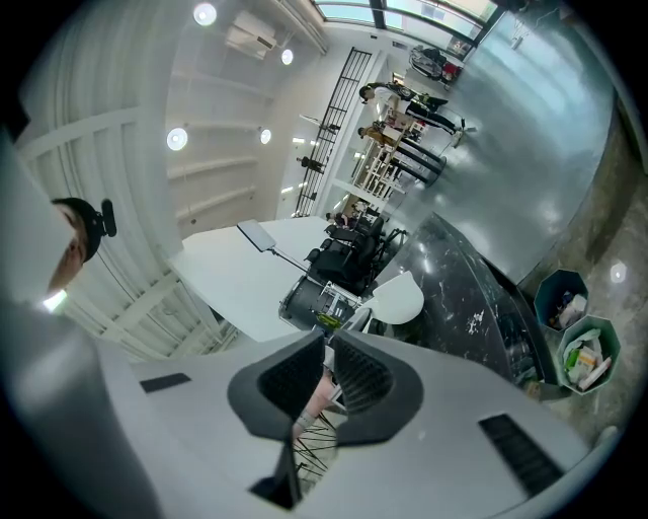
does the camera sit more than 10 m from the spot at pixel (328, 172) No.
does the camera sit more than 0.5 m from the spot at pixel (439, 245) No.
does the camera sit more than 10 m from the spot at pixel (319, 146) No.
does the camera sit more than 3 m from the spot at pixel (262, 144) Yes.
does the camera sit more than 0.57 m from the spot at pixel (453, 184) Yes.
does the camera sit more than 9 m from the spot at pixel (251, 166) No.
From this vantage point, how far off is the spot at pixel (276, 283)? Around 2.01 m.
